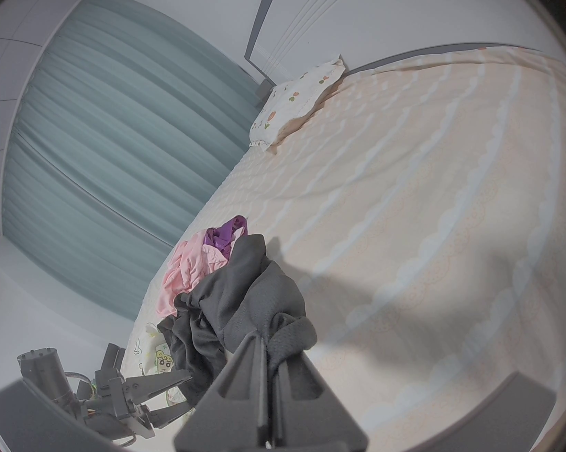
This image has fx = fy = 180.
### What's the z-distance of the surface at (214, 174) from the camera? [centimetres]
About 149.4 centimeters.

### How far away from the viewer does the surface at (286, 164) sit? [centimetres]
Close to 47.4 centimeters.

### Depth to the surface at (182, 221), please. [centimetres]
156.8 centimeters.

### What depth does the camera see the surface at (326, 339) at? [centimetres]
Around 14.8 centimeters.

